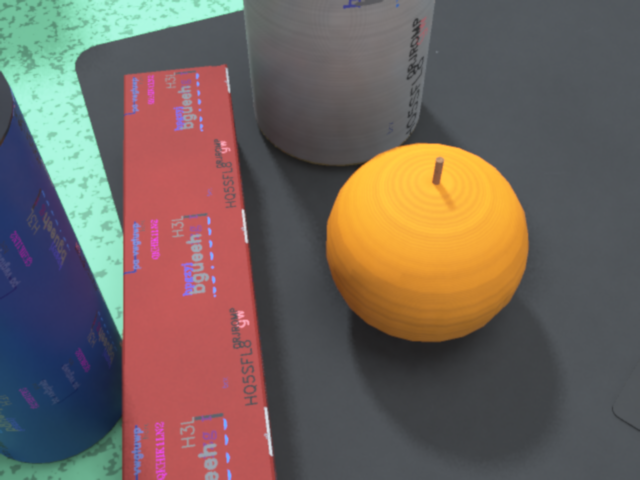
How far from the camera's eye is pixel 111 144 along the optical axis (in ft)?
1.086

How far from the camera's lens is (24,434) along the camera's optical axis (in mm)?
224

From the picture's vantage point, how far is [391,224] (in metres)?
0.230

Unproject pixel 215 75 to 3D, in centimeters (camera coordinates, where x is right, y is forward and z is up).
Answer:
(-4.0, 29.3, 6.4)

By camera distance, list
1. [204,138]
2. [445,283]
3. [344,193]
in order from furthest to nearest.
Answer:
[204,138] > [344,193] > [445,283]

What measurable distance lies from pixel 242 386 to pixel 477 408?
87 mm

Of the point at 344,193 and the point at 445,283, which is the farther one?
the point at 344,193

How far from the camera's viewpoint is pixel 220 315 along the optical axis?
0.752 feet

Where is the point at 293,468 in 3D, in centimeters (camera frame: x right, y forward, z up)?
(-0.9, 24.5, -7.4)

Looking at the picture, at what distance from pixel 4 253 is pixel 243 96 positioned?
19.6 centimetres

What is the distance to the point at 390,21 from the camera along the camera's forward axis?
26.4cm

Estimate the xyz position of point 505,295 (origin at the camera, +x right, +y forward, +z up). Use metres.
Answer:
(0.059, 0.241, -0.018)

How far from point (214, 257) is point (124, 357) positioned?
0.042 metres

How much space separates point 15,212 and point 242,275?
3.35 inches

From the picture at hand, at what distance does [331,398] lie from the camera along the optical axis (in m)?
0.259

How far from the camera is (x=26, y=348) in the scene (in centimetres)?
19.3

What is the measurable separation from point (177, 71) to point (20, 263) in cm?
14.0

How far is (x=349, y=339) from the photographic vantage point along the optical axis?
0.273m

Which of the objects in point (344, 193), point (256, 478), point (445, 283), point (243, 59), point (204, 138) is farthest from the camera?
point (243, 59)

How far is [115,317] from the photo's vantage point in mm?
281

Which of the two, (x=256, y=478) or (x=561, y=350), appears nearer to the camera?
(x=256, y=478)

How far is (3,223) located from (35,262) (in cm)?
1.8

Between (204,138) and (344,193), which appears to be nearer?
(344,193)
